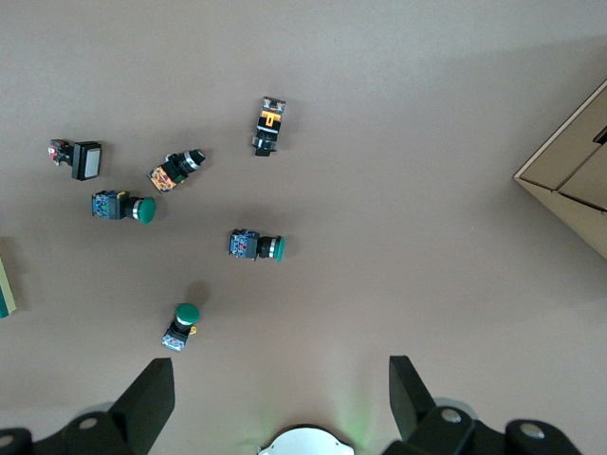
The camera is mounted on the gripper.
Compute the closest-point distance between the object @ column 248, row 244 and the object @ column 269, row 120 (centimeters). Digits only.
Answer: 11.4
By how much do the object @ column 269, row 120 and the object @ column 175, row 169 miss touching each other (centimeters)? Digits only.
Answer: 7.2
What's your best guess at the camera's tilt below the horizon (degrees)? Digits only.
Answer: 69
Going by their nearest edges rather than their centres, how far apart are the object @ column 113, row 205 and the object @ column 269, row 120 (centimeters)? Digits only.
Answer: 16.3
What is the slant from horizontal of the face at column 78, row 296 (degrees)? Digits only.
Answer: 0
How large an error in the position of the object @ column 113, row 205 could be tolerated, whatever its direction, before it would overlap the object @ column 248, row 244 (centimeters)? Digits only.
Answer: 11.3
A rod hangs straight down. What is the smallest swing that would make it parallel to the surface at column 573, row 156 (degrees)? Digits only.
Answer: 0
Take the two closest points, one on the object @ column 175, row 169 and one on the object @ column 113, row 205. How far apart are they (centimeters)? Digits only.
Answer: 2.0
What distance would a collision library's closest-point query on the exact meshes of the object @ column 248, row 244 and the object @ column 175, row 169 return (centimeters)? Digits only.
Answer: 10.0
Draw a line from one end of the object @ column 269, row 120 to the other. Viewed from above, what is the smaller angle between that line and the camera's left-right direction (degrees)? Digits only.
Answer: 78
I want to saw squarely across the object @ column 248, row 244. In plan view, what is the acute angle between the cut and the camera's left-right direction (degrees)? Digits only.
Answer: 82
